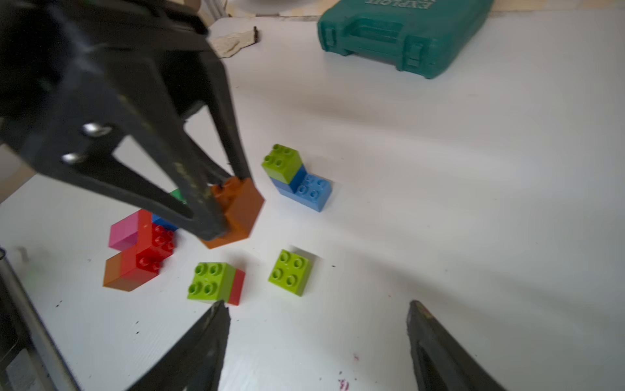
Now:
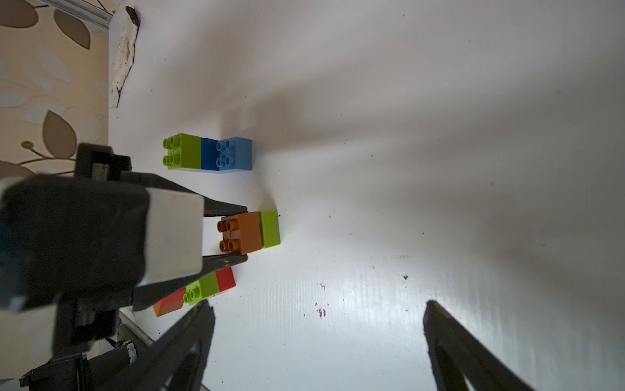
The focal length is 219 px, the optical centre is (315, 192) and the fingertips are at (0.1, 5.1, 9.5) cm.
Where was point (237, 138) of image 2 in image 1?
[329, 183]
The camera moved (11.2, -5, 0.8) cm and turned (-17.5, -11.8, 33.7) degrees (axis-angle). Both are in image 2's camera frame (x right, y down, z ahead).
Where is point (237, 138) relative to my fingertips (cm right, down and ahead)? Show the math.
Match in image 1: (329, 183)
Lens distortion: small
Without the rotation = (329, 183) rotated by (17.5, 11.8, -33.7) degrees = (347, 94)
Shift in x = 347 - 237 = 110 px
Pixels from centre = 347 - 315 = 32 px
Depth = (focal length × move right - pixels from centre × move ahead) / shift = (219 × 11.2 - 32 × 0.8) / 110 = (2452.8 - 25.6) / 110 = 2427.2 / 110 = 22.1 cm
Right of the camera ≈ -7.9 cm
Down from the camera ≈ -5.1 cm
Offset = (right, down, depth) - fingertips = (-7.9, -5.1, 22.1) - (0.1, 5.1, 9.5) = (-8.0, -10.2, 12.6) cm
Between the fingers? no
